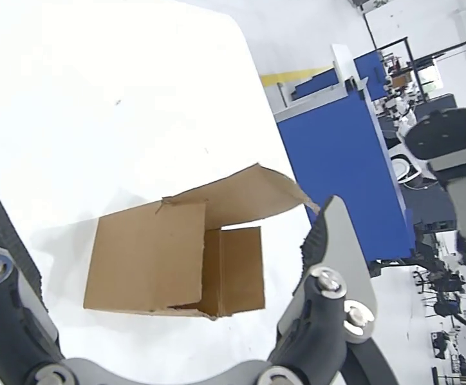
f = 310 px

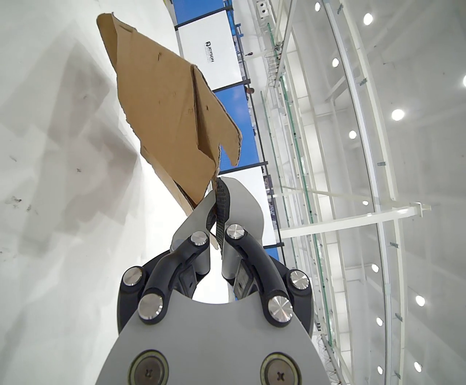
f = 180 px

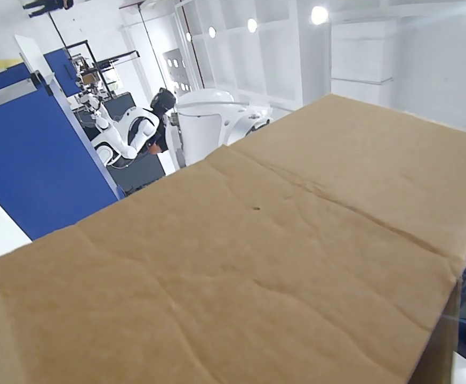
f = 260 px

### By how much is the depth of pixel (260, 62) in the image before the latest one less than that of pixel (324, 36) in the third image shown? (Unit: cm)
174.1

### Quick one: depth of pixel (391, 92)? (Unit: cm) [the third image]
650.9

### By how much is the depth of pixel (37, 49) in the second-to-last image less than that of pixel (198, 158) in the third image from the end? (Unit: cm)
28.5

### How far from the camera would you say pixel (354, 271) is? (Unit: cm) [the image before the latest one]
451.5

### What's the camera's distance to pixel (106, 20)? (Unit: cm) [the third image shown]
573.6

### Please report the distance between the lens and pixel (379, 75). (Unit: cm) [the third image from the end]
284.6

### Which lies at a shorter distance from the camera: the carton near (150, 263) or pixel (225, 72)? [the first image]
carton near (150, 263)

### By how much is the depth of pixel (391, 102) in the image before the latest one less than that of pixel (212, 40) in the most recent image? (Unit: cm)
425.4

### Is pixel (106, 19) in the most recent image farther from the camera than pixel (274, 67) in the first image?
Yes.

